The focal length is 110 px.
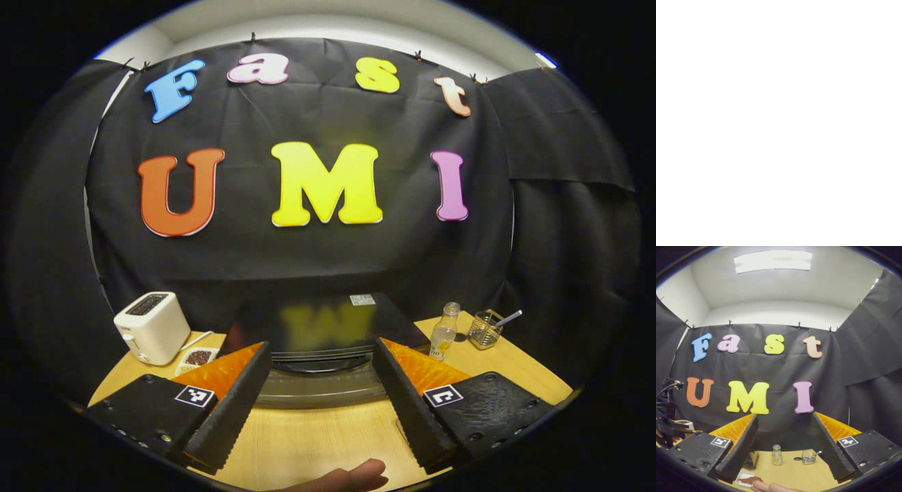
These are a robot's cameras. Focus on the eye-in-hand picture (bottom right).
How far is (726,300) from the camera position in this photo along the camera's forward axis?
1.574 m

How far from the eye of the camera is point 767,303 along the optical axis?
1.695 m

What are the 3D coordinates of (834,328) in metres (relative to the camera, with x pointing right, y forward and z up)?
(0.712, 1.194, 0.602)

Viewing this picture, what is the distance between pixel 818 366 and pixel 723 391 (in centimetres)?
87.8

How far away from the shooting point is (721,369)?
0.903 meters

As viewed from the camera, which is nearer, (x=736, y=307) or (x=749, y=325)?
(x=749, y=325)

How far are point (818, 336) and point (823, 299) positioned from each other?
1.403 meters

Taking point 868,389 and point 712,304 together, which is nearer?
point 868,389

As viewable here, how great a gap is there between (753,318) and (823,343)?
1103mm

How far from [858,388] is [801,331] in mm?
872

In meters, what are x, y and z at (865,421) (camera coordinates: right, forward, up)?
(0.652, 0.540, -0.450)

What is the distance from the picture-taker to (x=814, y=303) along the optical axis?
5.879 ft

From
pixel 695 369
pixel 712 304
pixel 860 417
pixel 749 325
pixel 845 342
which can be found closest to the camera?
pixel 860 417

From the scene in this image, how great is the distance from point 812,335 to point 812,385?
0.633 metres

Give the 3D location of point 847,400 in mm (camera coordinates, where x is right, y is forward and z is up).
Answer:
(613, 811, -318)

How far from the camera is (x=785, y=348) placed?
1.025 metres

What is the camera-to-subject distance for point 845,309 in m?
1.823

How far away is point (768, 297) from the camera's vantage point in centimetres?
166.7

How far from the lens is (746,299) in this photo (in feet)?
5.416

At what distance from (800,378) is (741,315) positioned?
1462 millimetres

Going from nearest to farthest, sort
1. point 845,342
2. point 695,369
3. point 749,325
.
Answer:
point 695,369
point 845,342
point 749,325

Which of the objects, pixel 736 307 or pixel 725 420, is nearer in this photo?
pixel 725 420

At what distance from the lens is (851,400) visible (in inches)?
30.32
